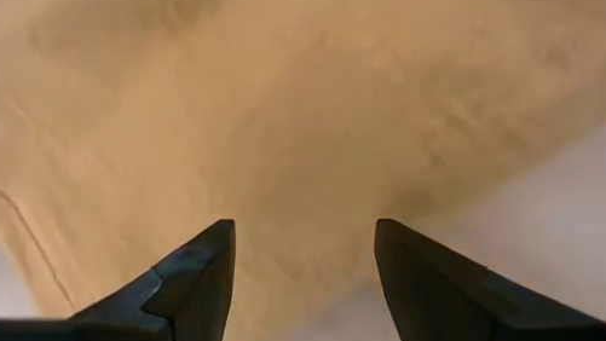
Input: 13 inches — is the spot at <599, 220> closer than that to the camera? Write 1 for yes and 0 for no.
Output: 1
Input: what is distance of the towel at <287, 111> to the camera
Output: 4.4 inches
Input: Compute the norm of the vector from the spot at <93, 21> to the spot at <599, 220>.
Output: 6.9 inches
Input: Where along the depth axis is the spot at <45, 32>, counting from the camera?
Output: 4.5 inches
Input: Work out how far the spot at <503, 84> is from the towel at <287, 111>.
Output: 2.3 inches
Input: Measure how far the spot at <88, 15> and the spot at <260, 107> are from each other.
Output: 2.3 inches
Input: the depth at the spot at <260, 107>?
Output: 4.5 inches
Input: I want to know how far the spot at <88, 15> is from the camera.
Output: 4.4 inches
